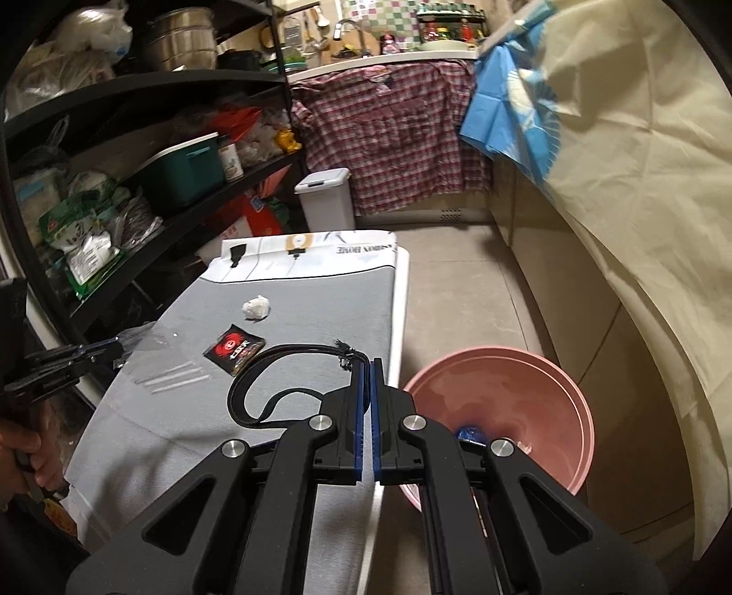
Tell me how far it is between point <276, 122> and point <178, 308>. Answer in mm.
Answer: 976 mm.
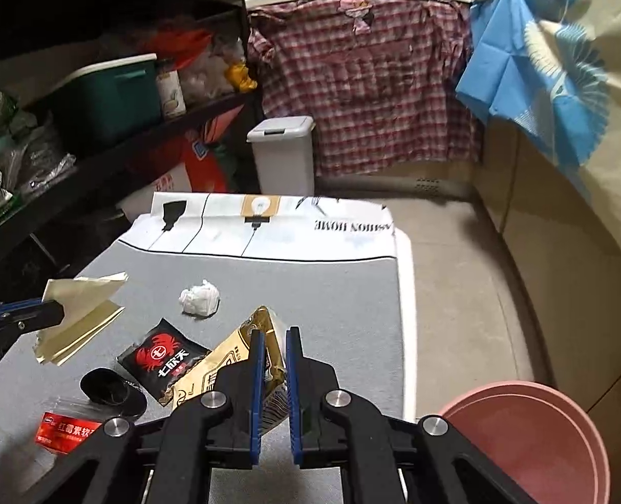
Tell me how far it is between point <312, 9> and point <59, 226>. Answer in mm.
Answer: 1013 mm.
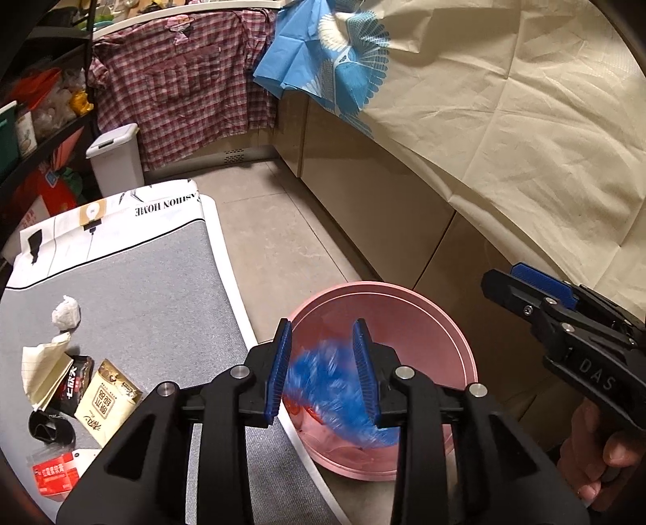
Tell me how far it is between point <519, 243> and point <427, 218>. Answer in mm.
Answer: 209 mm.
